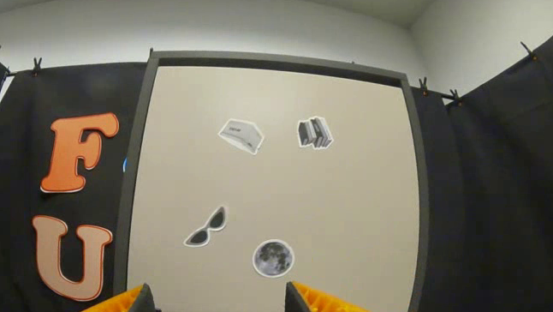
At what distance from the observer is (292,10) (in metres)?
1.445

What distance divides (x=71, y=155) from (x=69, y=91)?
0.262m

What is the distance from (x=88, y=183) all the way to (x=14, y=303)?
565 millimetres

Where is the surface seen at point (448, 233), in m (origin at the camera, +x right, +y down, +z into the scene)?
(0.613, 0.288, 0.810)

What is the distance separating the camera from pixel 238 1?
1386 mm

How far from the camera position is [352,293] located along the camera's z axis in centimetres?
23.8

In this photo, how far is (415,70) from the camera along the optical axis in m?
1.506

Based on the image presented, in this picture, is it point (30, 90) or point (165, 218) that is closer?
point (165, 218)

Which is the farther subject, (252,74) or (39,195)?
(39,195)

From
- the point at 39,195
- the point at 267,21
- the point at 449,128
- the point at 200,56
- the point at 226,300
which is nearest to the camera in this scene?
the point at 226,300

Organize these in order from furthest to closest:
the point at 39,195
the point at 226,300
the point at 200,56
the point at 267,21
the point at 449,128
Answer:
the point at 267,21
the point at 449,128
the point at 39,195
the point at 200,56
the point at 226,300

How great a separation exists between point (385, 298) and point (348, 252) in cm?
7.7

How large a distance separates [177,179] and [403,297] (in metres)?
0.275

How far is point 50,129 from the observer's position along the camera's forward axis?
2.128 feet

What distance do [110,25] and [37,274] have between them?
1.406 meters

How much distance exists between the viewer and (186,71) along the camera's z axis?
280mm

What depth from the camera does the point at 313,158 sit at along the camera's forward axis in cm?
27.4

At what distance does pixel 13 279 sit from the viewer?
488mm

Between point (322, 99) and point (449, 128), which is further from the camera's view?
point (449, 128)

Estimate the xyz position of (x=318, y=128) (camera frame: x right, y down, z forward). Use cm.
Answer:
(4.3, -3.3, 28.5)

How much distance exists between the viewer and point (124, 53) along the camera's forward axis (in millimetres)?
1133

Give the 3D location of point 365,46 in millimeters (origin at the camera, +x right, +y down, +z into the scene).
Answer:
(546, -722, 1470)

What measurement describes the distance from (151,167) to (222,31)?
1.288m
